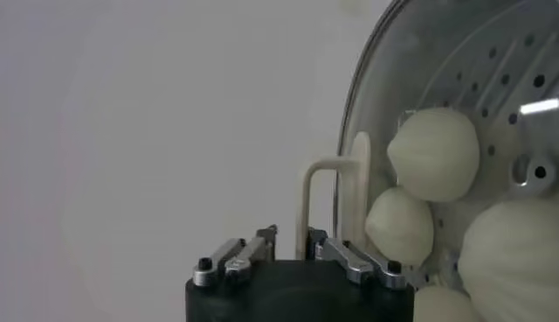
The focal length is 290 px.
- I want to know how far the surface at (40,63) is from the camera. Answer in m. A rough figure will do.
- about 0.53 metres
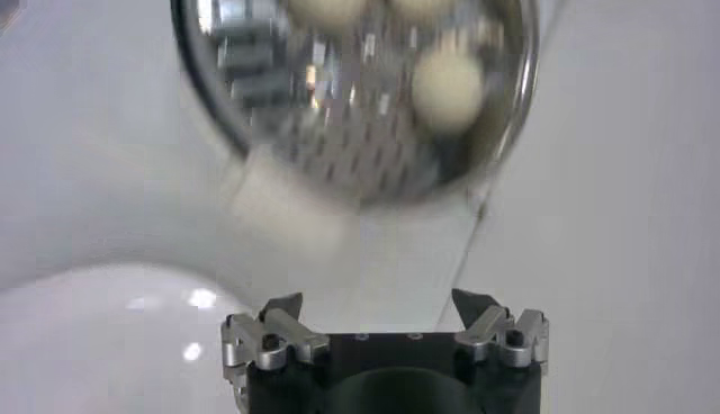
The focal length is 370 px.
- I want to know how far the surface at (496,281) is from the camera. Answer in m. A rough figure will do.
- about 0.55 metres
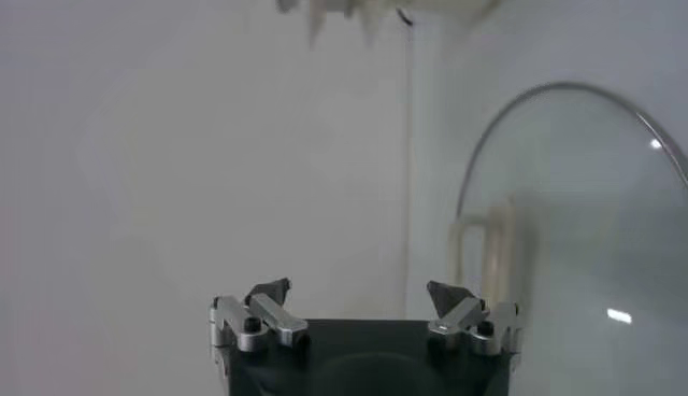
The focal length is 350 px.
- I want to know how far the surface at (650,305) is from the camera. Answer in m. A rough figure will do.
- about 0.20 metres
